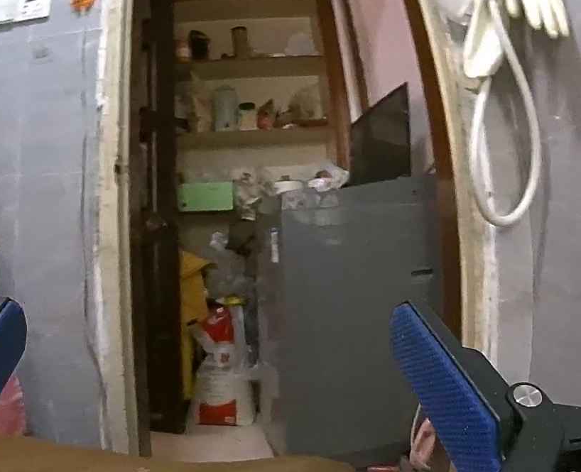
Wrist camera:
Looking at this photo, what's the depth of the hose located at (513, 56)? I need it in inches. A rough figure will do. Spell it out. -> twenty-six inches
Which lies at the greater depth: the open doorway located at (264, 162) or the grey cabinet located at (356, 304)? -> the open doorway
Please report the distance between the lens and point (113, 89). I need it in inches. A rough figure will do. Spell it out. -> twenty-nine inches
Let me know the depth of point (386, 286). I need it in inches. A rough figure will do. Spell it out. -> forty-six inches
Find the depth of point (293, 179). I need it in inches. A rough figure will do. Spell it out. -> eighty-three inches
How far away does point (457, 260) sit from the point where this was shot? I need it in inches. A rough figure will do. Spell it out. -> thirty-five inches
